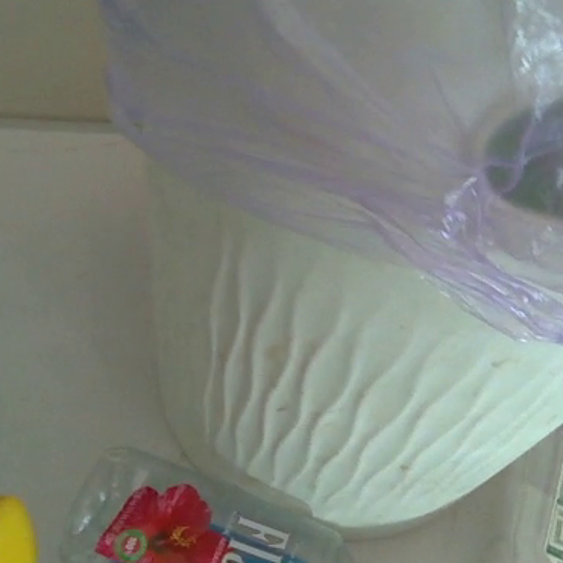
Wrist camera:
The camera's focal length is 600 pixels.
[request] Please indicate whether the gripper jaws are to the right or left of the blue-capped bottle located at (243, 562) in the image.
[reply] right
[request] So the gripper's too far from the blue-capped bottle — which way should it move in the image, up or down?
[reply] down
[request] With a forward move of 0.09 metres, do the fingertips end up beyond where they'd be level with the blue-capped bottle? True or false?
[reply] false
